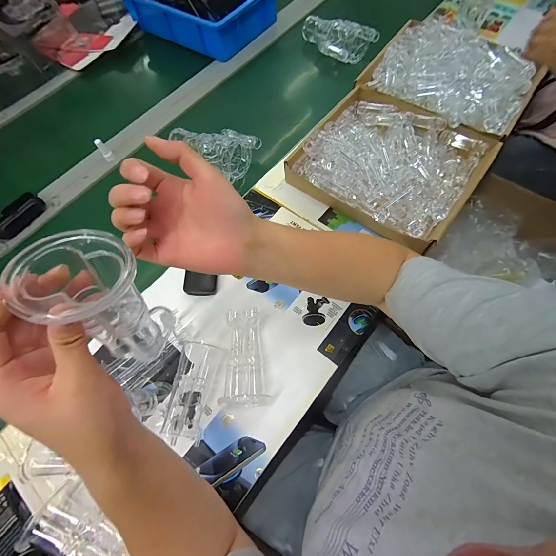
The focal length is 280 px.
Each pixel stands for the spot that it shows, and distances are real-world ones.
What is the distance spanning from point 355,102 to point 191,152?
0.532 metres

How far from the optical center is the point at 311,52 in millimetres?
799

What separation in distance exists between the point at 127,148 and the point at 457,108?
71.6 centimetres

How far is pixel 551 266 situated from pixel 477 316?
0.640 m

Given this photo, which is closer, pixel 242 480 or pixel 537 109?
pixel 242 480

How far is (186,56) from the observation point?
0.925 meters

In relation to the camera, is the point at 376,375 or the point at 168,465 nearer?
the point at 168,465

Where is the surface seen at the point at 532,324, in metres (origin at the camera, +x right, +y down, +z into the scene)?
(0.189, 0.034, 0.205)

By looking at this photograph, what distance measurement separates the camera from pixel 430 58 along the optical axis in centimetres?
58.0

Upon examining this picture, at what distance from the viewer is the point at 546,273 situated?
2.210 ft

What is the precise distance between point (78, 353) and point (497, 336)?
30.6 cm

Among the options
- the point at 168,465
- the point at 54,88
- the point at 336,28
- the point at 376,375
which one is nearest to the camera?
the point at 168,465

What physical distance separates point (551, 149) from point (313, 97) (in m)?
0.652

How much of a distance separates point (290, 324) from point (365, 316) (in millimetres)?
122

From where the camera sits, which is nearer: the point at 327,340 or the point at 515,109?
the point at 327,340

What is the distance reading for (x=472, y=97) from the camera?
54.4 centimetres

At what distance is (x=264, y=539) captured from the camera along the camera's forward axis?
0.453 m

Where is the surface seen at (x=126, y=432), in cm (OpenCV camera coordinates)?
(-11.3, 11.6, 20.7)

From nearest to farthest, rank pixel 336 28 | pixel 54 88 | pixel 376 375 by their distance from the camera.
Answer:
pixel 376 375, pixel 336 28, pixel 54 88

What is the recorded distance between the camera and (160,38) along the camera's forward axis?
880mm

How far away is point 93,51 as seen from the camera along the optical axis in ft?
2.629

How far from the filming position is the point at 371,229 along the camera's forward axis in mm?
497

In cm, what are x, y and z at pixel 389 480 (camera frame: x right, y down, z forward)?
(10.7, 19.5, 26.6)
